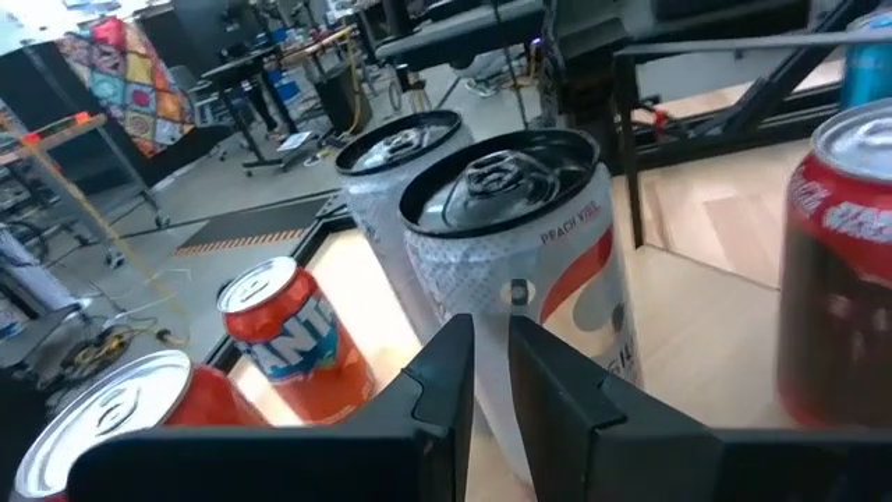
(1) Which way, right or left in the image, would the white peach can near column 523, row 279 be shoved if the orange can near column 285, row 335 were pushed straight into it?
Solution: right
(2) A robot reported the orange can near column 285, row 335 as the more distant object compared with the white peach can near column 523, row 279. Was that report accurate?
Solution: yes
